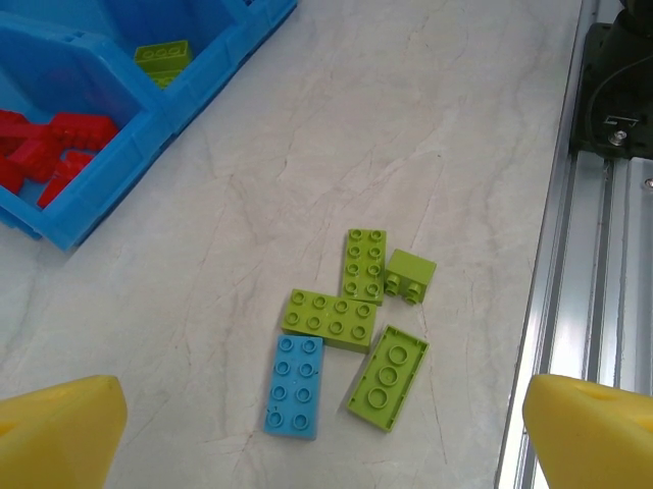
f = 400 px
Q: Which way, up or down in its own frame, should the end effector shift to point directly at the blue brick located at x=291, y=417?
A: down
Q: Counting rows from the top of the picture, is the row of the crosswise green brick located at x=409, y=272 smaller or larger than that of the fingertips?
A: smaller
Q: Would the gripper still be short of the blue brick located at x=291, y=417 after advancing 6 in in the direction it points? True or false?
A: false
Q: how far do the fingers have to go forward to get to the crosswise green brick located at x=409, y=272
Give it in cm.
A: 17.7
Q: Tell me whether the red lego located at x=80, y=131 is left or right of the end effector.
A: left
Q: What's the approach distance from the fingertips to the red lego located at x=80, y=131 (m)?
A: 0.344
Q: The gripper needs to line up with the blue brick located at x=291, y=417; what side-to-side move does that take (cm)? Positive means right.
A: -1.9
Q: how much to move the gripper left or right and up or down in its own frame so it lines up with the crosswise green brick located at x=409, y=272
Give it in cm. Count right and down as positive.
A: [+6.2, +6.8]
